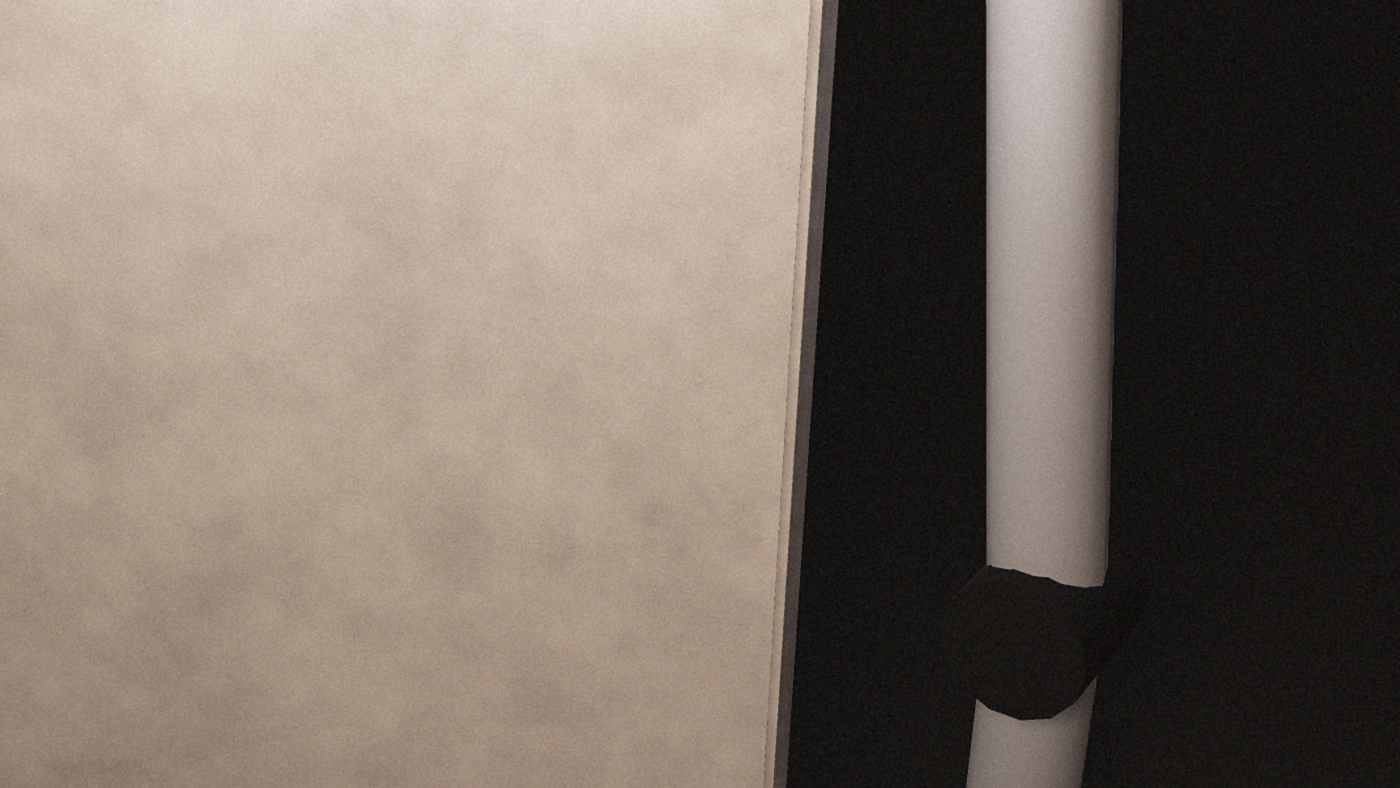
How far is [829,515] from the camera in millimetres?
1750

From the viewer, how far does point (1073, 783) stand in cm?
129.9

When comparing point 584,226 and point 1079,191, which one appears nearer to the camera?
point 584,226

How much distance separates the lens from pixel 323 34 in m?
0.899

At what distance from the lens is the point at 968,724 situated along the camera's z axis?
1.497 meters

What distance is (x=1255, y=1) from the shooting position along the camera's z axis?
123.14 inches

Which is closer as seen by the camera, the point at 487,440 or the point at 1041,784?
the point at 487,440

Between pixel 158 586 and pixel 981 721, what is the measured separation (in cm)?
52.1

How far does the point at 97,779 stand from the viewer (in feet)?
3.615

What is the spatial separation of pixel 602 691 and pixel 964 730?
515 mm

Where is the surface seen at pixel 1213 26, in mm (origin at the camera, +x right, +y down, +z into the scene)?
(739, -529, 3009)

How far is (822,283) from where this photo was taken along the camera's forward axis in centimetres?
216.7

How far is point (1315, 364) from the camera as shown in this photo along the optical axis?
6.683 feet

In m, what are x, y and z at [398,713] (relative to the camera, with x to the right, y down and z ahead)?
(-0.153, 0.162, 1.061)

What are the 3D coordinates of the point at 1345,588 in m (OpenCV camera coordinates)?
(0.518, 0.156, 1.676)

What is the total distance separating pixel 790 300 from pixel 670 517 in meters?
0.128

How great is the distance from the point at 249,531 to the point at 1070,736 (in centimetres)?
53.2

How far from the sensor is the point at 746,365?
95.1 cm

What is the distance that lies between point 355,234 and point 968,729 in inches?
28.40

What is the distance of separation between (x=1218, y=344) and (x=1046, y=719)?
89.7cm

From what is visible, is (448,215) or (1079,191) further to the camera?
(1079,191)

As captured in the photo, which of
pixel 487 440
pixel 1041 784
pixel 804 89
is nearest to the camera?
pixel 804 89

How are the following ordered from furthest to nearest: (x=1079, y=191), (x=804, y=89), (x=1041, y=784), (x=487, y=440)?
(x=1041, y=784) → (x=1079, y=191) → (x=487, y=440) → (x=804, y=89)
